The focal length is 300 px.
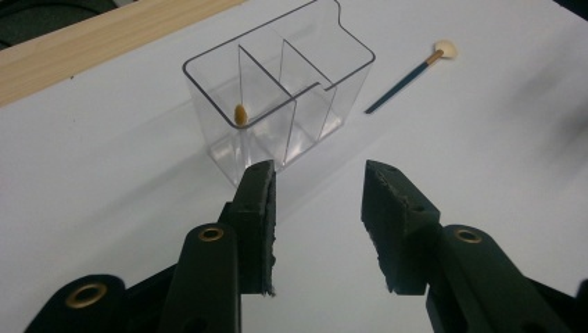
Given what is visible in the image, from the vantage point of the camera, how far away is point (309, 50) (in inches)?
9.99

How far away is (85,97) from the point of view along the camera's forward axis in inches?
11.01

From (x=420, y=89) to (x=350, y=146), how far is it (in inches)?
4.64

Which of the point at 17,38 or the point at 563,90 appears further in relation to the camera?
the point at 17,38

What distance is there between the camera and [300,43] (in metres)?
0.242

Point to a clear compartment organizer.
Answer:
[278, 104]

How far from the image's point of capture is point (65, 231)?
0.228 m

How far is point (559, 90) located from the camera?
0.358 meters

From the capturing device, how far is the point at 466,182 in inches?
11.34

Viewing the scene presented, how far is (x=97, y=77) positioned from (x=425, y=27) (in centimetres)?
38.0

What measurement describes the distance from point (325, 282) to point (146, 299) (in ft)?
0.618

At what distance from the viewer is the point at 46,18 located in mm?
1189

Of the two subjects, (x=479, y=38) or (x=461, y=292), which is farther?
(x=479, y=38)

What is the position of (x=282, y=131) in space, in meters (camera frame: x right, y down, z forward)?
(-0.008, -0.024, 0.203)

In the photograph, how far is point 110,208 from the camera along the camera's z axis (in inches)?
9.37

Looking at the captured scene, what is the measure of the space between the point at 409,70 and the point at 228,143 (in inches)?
9.83

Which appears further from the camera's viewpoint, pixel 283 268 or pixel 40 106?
pixel 40 106

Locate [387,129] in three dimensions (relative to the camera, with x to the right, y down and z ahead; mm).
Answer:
(94, -37, 303)
